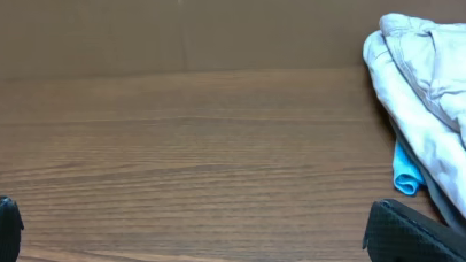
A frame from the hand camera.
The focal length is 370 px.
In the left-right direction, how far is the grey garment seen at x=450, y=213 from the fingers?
Probably 202 mm to the right.
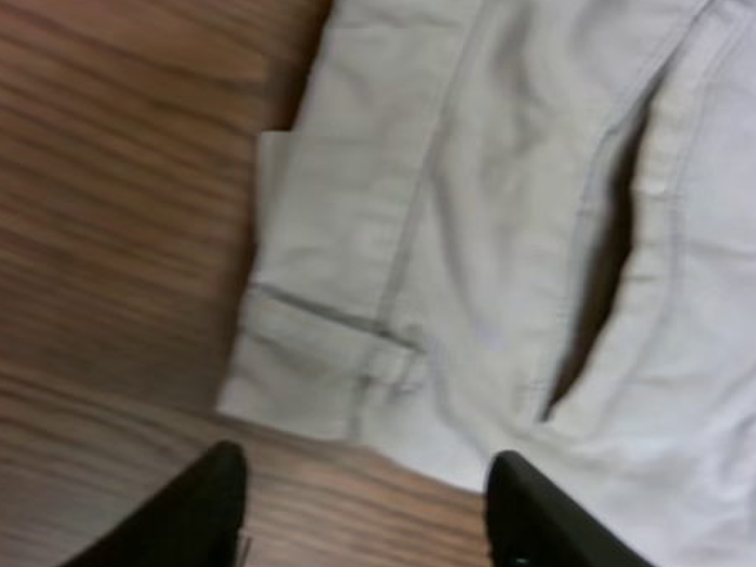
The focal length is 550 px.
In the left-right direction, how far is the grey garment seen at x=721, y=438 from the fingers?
Probably 126 mm to the right.
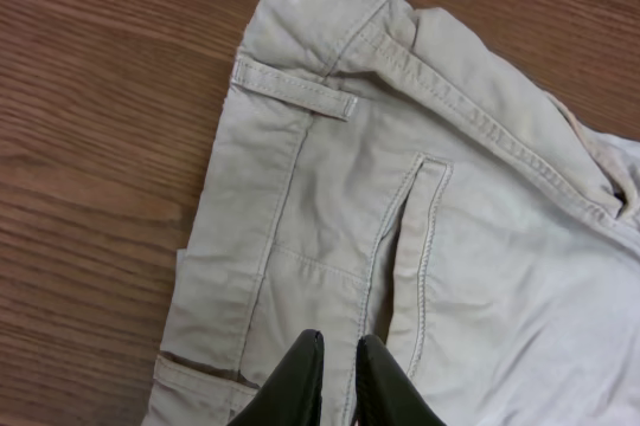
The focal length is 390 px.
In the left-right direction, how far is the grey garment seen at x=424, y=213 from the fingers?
Probably 39 mm to the right.
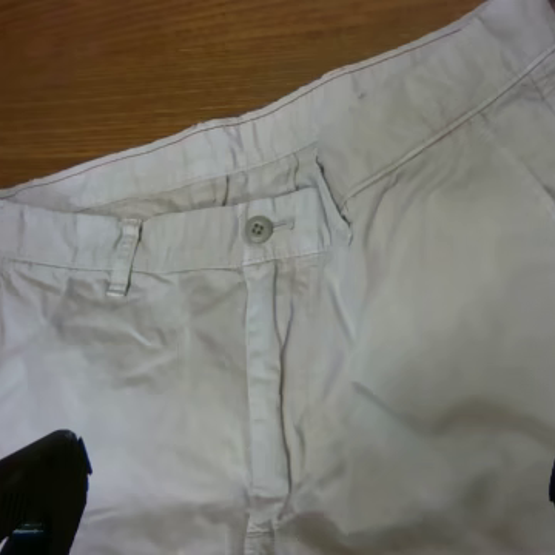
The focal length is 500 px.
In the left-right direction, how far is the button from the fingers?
Probably 40 mm to the left.
